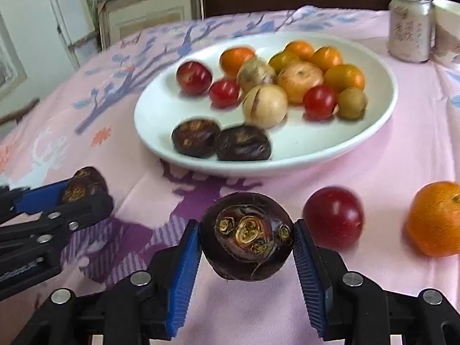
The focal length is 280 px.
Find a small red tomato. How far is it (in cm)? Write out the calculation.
Pixel: (192, 75)
Edge pixels: (176, 78), (212, 78)
Apparent span = 212 - 176 = 36 px
True span ≈ 4.0 cm
Depth = focal length × true span / apparent span = 280 × 4.0 / 36 = 31.1 cm
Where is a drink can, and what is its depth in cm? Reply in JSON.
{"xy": [411, 24], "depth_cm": 27.9}
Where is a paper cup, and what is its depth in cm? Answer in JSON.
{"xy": [456, 22], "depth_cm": 24.1}
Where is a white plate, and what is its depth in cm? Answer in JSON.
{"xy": [302, 144], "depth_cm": 22.1}
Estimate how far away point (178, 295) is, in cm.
7.4
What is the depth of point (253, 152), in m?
0.190
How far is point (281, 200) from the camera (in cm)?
19.3
